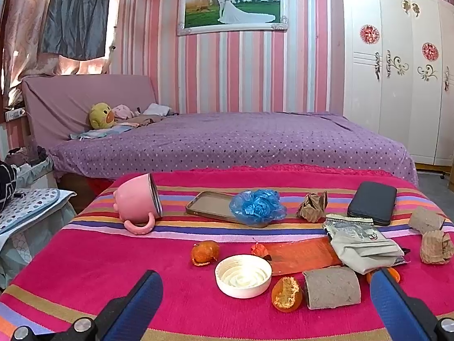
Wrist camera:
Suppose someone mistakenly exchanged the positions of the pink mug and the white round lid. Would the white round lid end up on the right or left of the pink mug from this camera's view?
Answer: Left
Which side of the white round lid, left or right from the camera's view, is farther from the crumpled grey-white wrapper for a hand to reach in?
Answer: Left
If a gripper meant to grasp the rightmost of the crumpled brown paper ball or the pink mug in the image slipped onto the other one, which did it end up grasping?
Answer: The pink mug
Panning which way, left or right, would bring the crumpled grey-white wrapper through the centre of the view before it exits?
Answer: Right
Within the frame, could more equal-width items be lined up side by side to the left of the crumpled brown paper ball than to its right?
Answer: Yes
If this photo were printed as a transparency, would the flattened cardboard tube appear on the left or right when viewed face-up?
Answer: Right
